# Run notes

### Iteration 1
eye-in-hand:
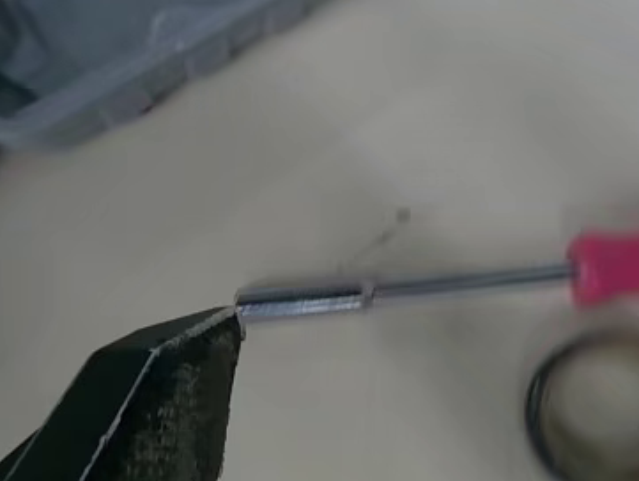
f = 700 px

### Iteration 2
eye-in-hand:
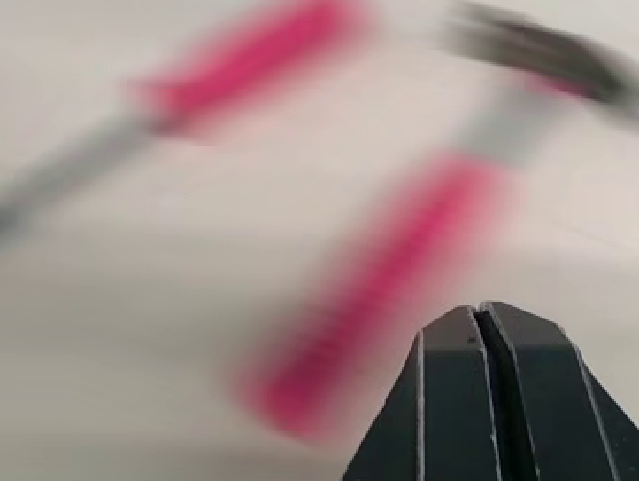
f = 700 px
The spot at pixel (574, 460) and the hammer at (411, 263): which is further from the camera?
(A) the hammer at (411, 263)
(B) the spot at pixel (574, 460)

(A) the hammer at (411, 263)

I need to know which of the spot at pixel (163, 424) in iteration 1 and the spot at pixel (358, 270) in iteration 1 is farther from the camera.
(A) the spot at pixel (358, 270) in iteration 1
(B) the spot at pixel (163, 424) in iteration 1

(A) the spot at pixel (358, 270) in iteration 1

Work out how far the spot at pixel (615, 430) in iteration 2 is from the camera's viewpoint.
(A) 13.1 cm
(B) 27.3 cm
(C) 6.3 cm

(C) 6.3 cm

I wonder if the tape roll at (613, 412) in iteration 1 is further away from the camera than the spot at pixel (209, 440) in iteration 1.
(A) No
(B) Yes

(B) Yes

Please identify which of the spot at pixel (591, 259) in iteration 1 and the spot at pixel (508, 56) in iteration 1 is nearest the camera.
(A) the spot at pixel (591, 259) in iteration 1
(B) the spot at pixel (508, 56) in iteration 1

(A) the spot at pixel (591, 259) in iteration 1

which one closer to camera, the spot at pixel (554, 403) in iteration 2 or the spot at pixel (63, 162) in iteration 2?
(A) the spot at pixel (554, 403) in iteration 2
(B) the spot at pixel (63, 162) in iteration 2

(A) the spot at pixel (554, 403) in iteration 2

